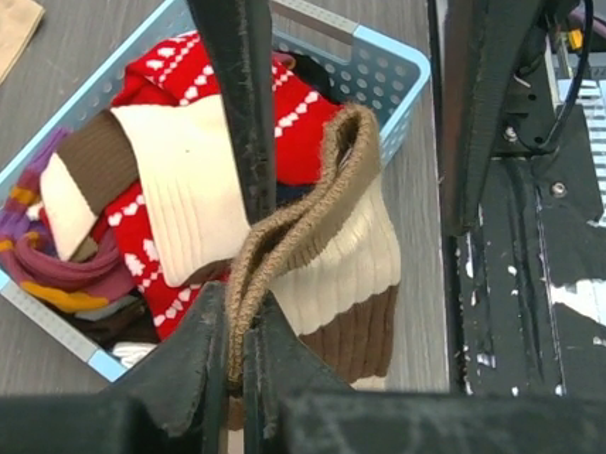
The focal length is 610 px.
Which lies at the greater depth: the spot at x=24, y=54 or the spot at x=0, y=389?
=> Between the spot at x=24, y=54 and the spot at x=0, y=389, the object deeper in the scene is the spot at x=24, y=54.
Which lies at the greater depth: the spot at x=145, y=378 or the spot at x=571, y=260?
=> Between the spot at x=145, y=378 and the spot at x=571, y=260, the object deeper in the scene is the spot at x=571, y=260.
Which lies at the greater depth: the spot at x=71, y=239 or the spot at x=480, y=139?
=> Between the spot at x=71, y=239 and the spot at x=480, y=139, the object deeper in the scene is the spot at x=71, y=239.
What's the z-distance of the spot at x=51, y=276 from the camera?
=> Looking through the camera, the spot at x=51, y=276 is about 14.9 in away.
distance from the spot at x=0, y=389 to the spot at x=24, y=54?
=> Between the spot at x=0, y=389 and the spot at x=24, y=54, the distance is 12.7 in.
